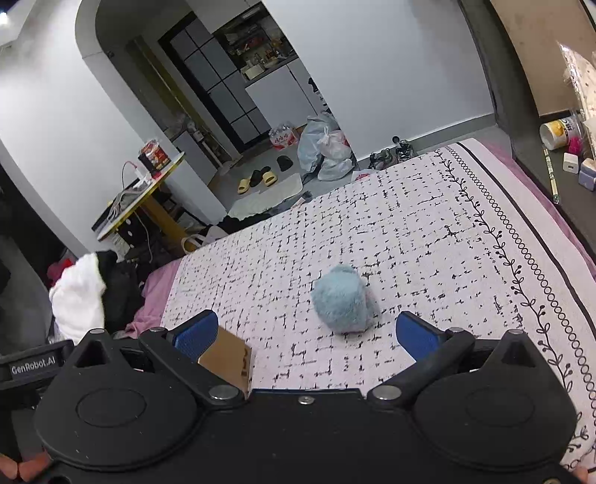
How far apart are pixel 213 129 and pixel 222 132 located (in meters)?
0.12

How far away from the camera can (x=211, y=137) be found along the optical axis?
3078 millimetres

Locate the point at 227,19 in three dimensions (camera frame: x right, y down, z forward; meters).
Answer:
(-0.755, -2.192, 1.940)

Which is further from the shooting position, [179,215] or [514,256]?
[179,215]

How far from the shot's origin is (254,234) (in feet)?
2.34

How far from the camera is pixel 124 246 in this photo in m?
1.57

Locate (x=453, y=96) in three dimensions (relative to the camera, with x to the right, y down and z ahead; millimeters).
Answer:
(796, -805, 1192)

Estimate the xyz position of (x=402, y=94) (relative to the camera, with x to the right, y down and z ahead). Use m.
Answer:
(0.508, -0.797, 1.240)

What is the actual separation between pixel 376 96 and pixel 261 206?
3.460ft

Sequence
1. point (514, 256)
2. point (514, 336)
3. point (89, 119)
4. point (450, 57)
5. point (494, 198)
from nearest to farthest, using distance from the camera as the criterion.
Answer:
point (514, 336) → point (514, 256) → point (494, 198) → point (450, 57) → point (89, 119)

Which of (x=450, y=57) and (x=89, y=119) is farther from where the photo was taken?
(x=89, y=119)

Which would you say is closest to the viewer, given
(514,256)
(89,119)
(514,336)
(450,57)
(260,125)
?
(514,336)

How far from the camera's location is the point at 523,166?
430 mm

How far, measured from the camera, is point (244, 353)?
398 millimetres

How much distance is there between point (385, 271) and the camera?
416 mm

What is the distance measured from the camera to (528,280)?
0.26 m

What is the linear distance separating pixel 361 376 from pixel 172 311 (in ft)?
1.80

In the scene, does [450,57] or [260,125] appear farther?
[260,125]

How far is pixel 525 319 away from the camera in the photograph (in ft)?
0.78

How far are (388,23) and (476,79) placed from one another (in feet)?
1.83

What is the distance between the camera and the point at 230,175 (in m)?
2.91

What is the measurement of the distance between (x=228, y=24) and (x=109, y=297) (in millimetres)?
2700

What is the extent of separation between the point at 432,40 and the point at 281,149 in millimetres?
1786
